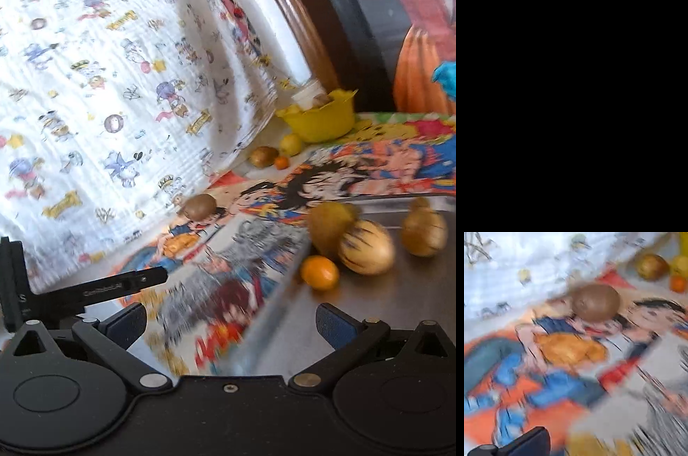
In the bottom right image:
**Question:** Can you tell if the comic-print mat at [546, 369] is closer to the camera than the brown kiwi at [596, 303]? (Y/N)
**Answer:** Y

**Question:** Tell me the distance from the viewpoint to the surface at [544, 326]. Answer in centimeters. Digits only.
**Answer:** 35.1

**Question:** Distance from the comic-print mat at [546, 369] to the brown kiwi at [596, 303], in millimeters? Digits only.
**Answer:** 116

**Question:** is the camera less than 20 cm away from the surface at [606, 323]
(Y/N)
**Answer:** N

